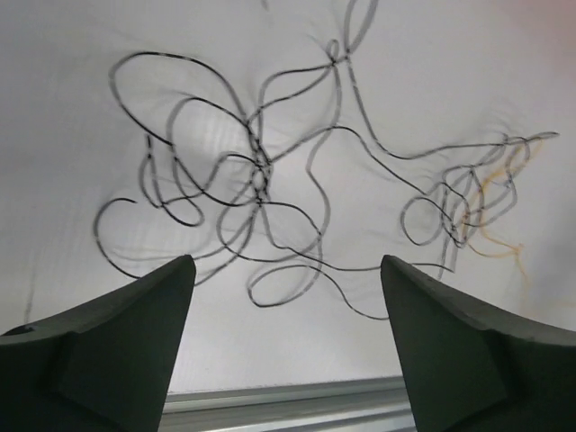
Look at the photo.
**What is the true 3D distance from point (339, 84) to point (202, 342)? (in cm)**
21.5 cm.

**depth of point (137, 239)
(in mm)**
222 mm.

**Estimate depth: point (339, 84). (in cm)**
24.1 cm.

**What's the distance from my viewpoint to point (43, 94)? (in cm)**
17.7 cm.

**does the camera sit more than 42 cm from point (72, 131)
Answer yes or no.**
No.

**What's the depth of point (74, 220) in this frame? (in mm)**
203 mm.

